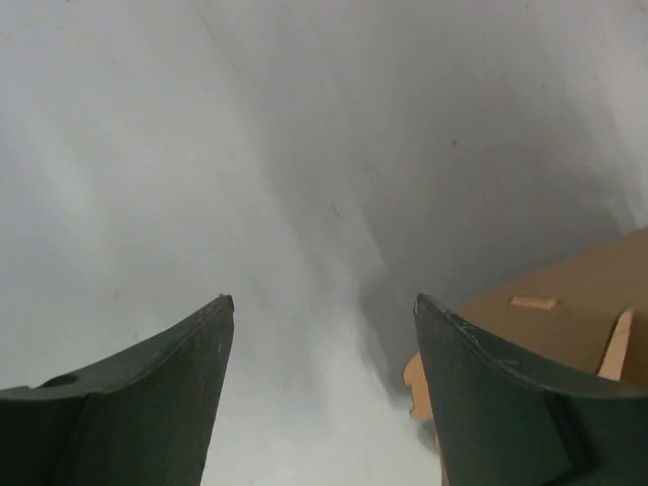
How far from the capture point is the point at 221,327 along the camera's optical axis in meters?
0.13

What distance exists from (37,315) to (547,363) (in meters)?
0.27

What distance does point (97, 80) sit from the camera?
240 millimetres

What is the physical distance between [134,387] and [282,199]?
201 millimetres

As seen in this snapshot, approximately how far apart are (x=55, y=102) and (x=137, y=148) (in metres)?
0.05

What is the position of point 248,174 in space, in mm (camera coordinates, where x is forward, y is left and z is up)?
(260, 52, 47)

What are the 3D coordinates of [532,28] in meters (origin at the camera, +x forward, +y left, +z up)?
(0.309, -0.161, 0.171)

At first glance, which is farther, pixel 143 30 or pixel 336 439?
pixel 336 439

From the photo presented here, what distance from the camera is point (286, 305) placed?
26.6cm

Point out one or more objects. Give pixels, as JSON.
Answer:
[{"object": "cardboard", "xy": [567, 304]}]

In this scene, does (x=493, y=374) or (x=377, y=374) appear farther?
(x=377, y=374)

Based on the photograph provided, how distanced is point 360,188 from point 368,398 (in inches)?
5.85

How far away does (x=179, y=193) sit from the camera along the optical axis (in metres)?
0.25

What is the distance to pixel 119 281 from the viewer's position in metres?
0.24

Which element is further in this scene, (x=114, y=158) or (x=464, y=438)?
(x=114, y=158)

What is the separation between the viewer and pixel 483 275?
0.984ft

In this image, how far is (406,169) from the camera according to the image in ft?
0.94

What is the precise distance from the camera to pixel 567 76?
0.32m
